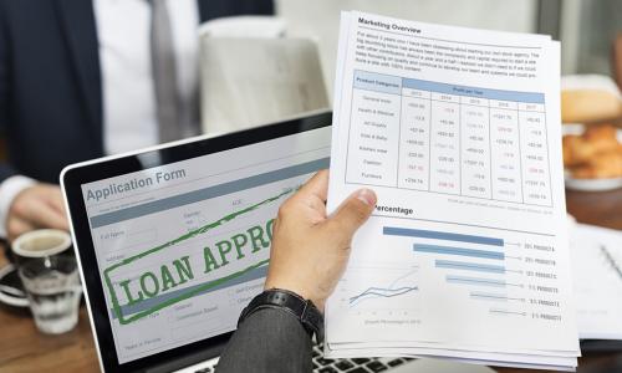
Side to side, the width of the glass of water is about 0.06 meters.
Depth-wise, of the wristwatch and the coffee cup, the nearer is the wristwatch.
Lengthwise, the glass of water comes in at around 0.08 meters.
